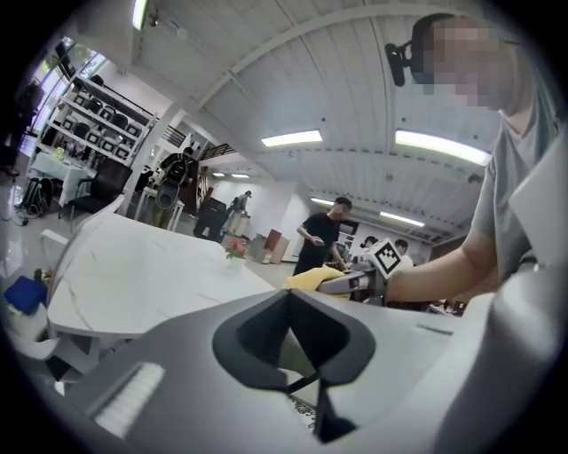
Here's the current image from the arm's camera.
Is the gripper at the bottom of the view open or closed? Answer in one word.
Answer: Open
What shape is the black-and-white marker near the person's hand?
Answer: Square
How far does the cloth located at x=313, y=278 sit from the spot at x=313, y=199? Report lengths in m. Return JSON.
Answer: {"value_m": 4.08}
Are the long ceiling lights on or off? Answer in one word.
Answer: On
